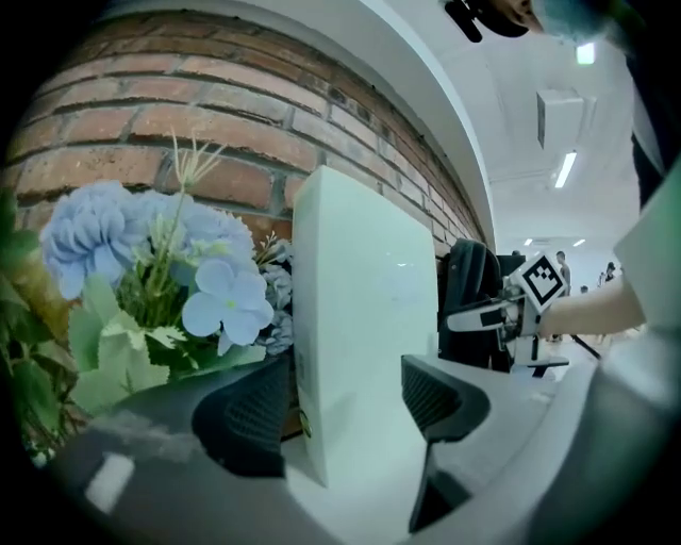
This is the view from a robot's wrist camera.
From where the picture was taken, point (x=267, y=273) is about 12.9 centimetres away.
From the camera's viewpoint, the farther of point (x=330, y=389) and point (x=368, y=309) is point (x=368, y=309).
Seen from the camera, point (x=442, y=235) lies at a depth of 48.0 centimetres.
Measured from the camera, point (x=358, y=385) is 12.2 centimetres away.
